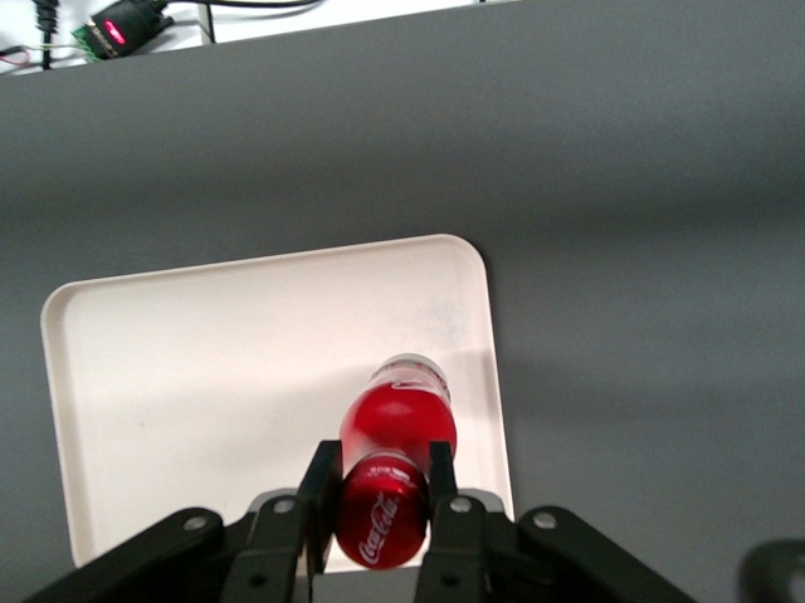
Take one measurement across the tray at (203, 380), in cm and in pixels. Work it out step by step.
Physical size: about 38.2 cm
Edges: (55, 423), (496, 372)
Size in pixels = sqrt((496 - 55)^2 + (423 - 372)^2) = 444 px
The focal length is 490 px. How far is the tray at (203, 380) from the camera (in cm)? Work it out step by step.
Distance from the camera = focal length * physical size / size in pixels = 490 * 38.2 / 444 = 42.2 cm
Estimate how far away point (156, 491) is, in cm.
41.5
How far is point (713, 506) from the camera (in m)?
0.39
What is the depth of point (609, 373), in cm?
39.0
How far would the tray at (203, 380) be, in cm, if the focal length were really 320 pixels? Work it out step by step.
Distance from the camera = focal length * physical size / size in pixels = 320 * 38.2 / 444 = 27.5 cm
